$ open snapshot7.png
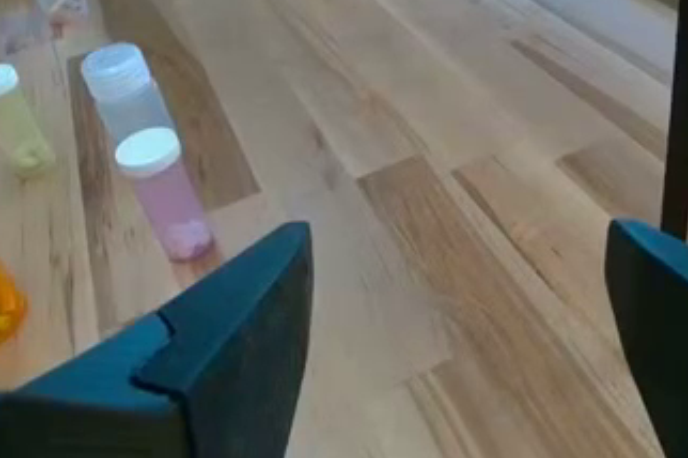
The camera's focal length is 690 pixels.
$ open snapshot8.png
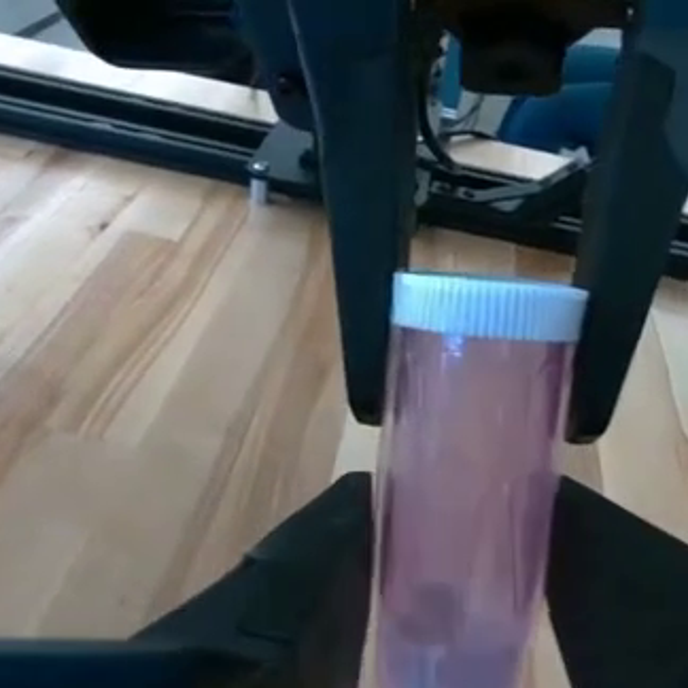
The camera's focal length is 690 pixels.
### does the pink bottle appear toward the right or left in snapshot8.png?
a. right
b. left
a. right

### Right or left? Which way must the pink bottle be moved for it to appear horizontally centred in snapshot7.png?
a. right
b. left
a. right

